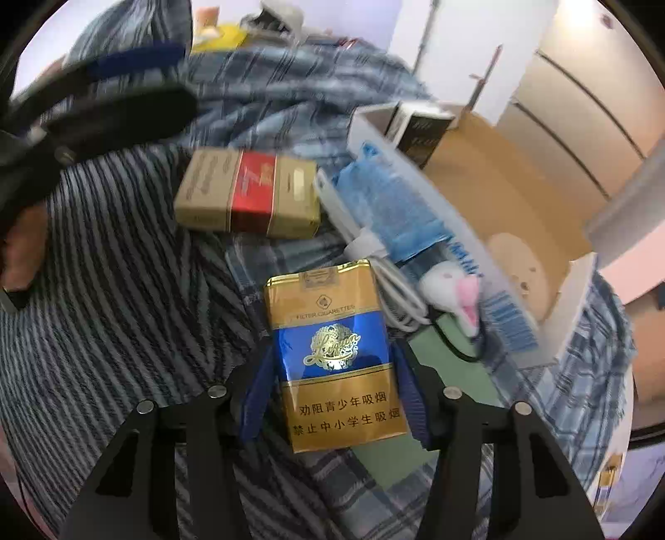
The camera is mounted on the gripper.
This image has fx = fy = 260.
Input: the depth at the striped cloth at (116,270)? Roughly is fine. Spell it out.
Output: ten centimetres
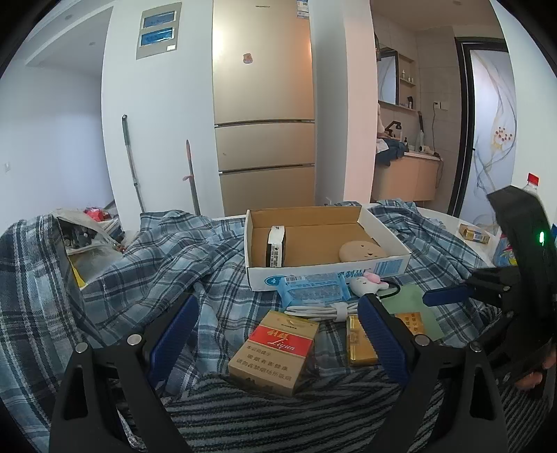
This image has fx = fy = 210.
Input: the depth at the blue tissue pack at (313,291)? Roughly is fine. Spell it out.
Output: twenty-four centimetres
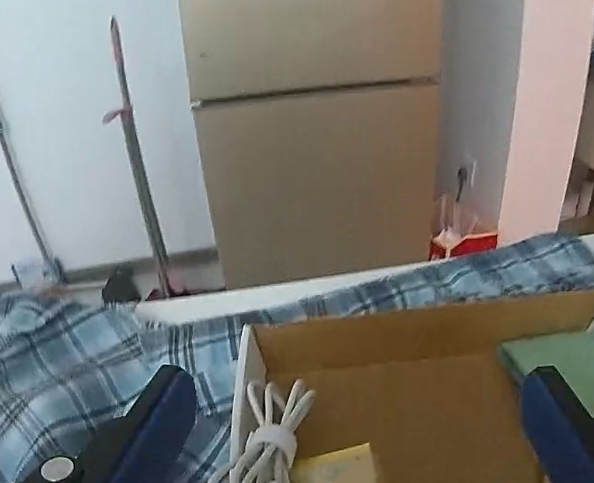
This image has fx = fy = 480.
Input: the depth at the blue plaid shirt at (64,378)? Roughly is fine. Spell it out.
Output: twenty-eight centimetres
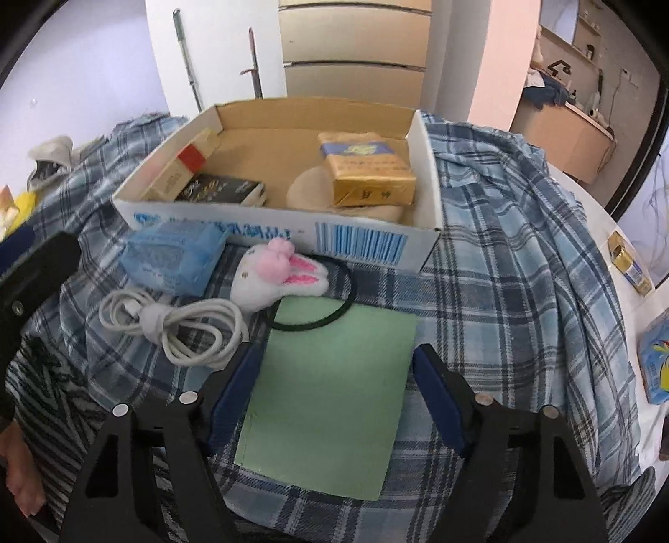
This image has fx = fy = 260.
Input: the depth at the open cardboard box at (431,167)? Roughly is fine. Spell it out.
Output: fifteen centimetres
